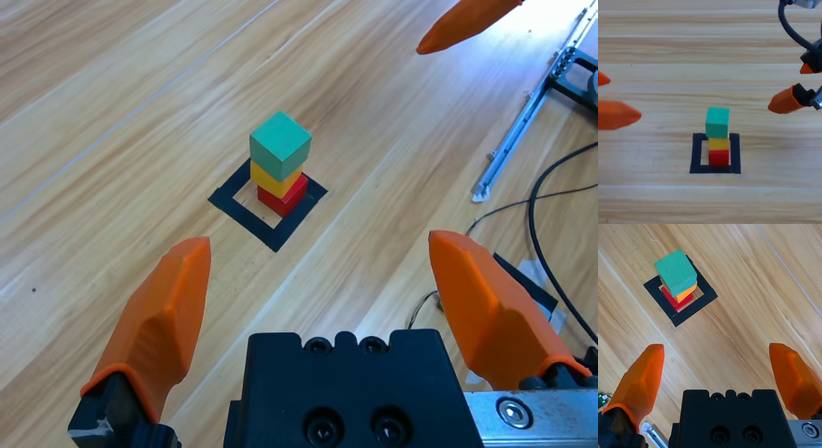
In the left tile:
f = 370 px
viewer distance to the red cube at 286,207: 40.8 centimetres
spatial distance the teal-green cube at 282,139 to the metal rail at 519,125: 36.4 centimetres
the teal-green cube at 282,139 depth estimate: 33.2 centimetres
the metal rail at 519,125 depth from viewpoint: 50.0 centimetres
